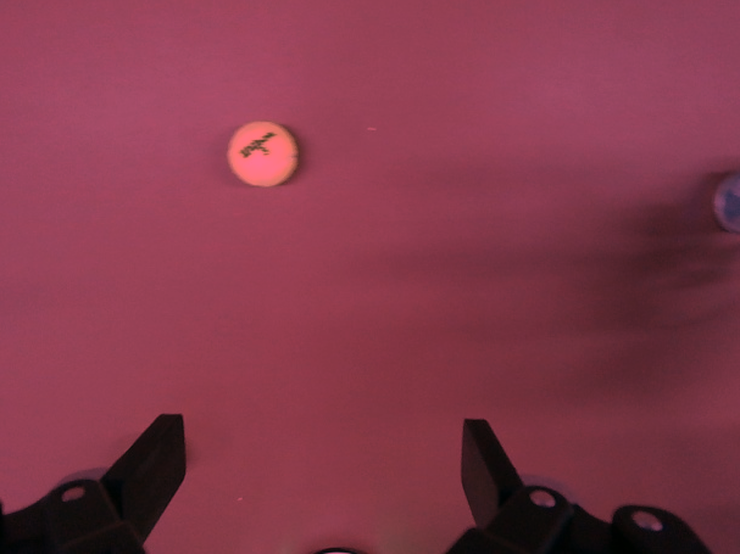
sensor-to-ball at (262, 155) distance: 47.8cm.
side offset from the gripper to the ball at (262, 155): 8.2cm to the left.
